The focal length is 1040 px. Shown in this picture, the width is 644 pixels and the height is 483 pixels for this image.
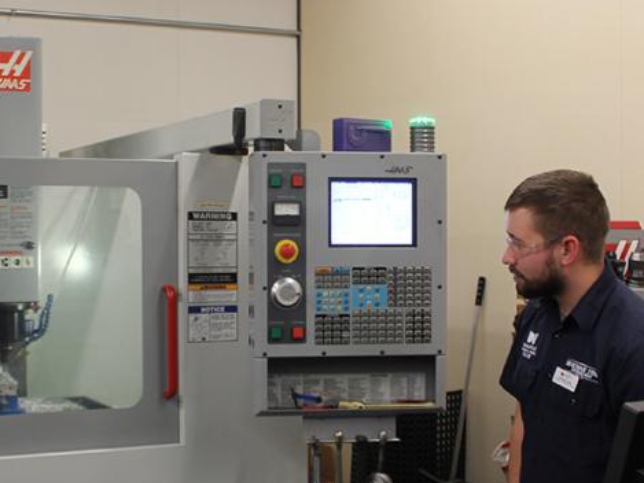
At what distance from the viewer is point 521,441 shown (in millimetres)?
2829

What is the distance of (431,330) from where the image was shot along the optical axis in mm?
2983

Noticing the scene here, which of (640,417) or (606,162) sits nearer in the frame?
(640,417)

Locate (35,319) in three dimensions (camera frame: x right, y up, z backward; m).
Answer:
(-0.78, -0.21, -2.77)

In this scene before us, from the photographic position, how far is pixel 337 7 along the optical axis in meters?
5.08

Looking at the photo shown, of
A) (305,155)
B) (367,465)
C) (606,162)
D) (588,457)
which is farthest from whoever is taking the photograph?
(367,465)

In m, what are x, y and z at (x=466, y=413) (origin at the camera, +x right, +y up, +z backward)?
(0.59, -0.71, -4.30)

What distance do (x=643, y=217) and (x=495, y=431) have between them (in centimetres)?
114

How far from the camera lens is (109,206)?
286cm

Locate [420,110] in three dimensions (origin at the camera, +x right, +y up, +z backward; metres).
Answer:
(0.42, 0.56, -4.57)

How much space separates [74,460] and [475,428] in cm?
208

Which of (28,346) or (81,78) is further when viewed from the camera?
(81,78)

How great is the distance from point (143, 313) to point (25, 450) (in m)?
0.49

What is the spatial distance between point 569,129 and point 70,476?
85.3 inches

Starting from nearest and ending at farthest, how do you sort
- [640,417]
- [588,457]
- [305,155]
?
[640,417]
[588,457]
[305,155]

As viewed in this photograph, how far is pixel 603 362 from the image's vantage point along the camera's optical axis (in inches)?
95.8

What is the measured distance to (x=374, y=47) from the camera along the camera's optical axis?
4.84 metres

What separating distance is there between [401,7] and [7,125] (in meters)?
2.39

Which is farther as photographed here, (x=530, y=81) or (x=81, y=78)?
(x=81, y=78)

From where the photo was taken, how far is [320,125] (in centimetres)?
527

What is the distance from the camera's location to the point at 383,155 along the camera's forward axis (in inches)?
115

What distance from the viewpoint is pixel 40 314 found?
9.11ft

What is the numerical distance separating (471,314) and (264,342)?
1.65 metres
